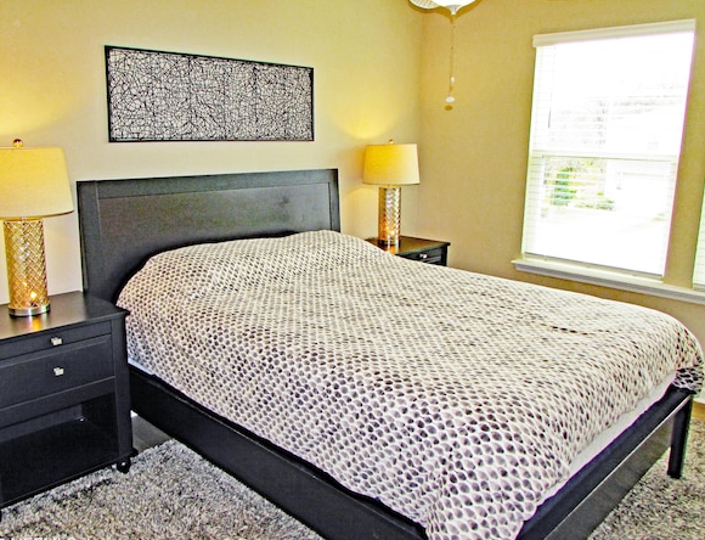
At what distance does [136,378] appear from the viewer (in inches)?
114

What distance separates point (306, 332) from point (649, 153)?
2.53 metres

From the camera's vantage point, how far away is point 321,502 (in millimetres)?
2012

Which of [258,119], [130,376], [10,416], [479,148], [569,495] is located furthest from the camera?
[479,148]

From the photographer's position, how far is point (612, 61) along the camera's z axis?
371 cm

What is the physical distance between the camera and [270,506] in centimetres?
243

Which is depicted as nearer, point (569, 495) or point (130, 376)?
point (569, 495)

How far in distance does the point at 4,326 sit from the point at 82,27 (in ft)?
4.68

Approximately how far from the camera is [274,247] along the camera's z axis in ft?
10.6

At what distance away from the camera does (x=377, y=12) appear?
4268 mm

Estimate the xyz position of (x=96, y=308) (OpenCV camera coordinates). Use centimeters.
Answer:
(-113, 17, 265)

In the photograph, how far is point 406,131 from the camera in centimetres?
469

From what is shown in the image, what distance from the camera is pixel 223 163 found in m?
3.47

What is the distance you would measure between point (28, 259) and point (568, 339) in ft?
7.29

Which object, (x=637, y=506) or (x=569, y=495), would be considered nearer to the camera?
(x=569, y=495)

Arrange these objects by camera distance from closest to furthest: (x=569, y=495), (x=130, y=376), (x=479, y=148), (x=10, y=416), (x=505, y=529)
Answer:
(x=505, y=529) < (x=569, y=495) < (x=10, y=416) < (x=130, y=376) < (x=479, y=148)

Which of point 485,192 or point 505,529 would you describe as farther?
point 485,192

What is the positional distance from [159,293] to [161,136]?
89 centimetres

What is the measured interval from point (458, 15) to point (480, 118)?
0.76 meters

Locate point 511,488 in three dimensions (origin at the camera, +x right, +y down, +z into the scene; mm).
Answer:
(409, 563, 1560)

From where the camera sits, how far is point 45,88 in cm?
273

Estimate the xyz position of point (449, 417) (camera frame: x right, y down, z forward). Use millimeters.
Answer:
(269, 412, 1687)

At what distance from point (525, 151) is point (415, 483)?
3.03 metres
